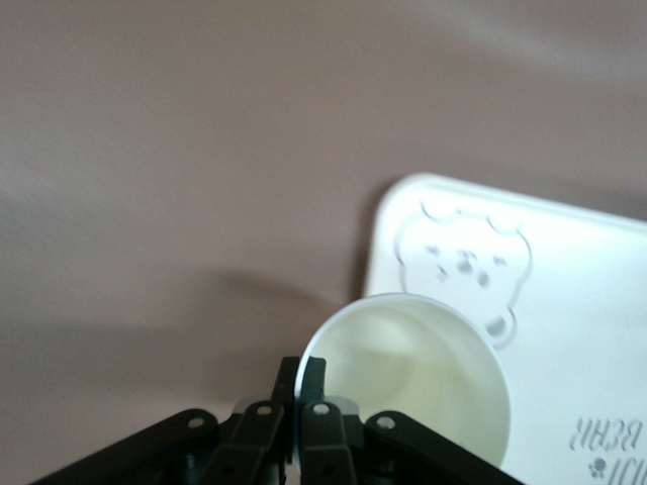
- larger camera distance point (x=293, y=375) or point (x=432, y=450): point (x=293, y=375)
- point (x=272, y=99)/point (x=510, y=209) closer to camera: point (x=272, y=99)
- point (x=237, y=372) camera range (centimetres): 22.8
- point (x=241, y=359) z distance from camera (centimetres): 22.8
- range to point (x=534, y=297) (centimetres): 27.3
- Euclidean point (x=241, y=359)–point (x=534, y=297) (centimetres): 20.3
